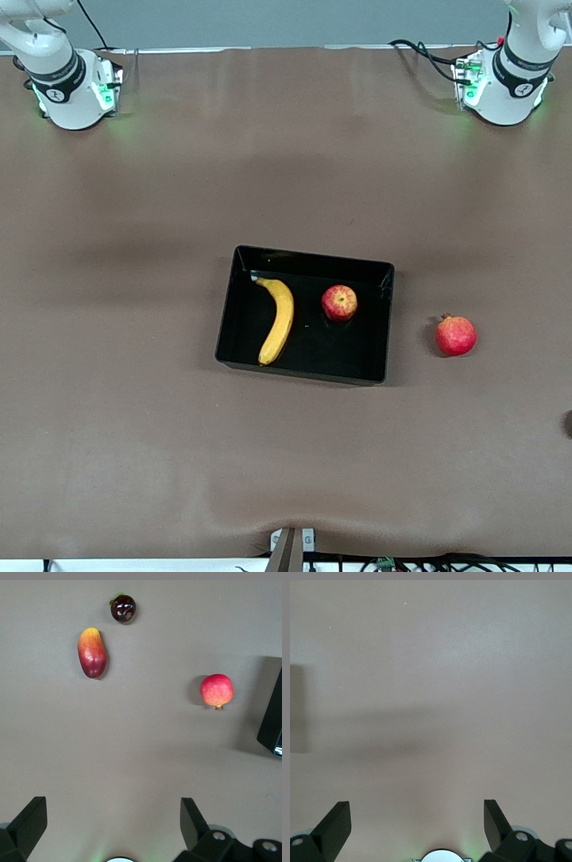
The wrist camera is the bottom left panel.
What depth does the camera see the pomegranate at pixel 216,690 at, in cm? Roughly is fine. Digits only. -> 54
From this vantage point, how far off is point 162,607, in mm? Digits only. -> 573
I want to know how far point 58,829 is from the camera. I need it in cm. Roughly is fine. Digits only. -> 70
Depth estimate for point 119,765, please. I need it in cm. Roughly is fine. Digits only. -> 65
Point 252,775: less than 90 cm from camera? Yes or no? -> yes
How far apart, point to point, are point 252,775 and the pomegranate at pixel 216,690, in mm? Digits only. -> 281
